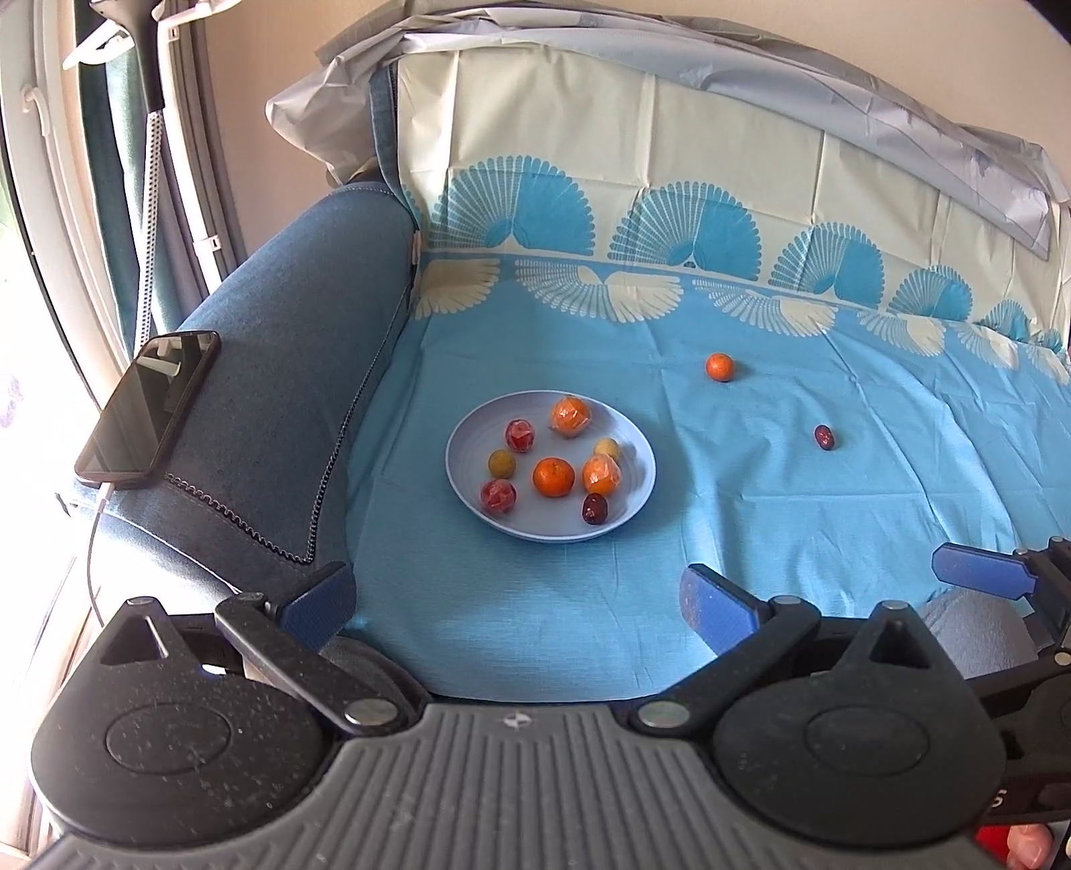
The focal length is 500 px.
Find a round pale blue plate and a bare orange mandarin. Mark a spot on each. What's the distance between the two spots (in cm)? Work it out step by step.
Round pale blue plate: pixel (468, 435), depth ≈ 49.4 cm
Bare orange mandarin: pixel (553, 478), depth ≈ 44.8 cm
Gap across the image ≈ 9.0 cm
Depth gap = 49.4 - 44.8 = 4.6 cm
Straight-line distance = sqrt(gap across the image^2 + depth gap^2) = sqrt(9.0^2 + 4.6^2) = 10.1 cm
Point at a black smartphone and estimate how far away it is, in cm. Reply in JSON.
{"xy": [147, 408], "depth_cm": 28.6}
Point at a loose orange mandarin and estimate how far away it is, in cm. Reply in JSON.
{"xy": [719, 367], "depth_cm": 59.3}
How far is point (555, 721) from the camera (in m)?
0.06
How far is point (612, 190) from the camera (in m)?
0.71
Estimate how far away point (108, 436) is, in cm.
26.0
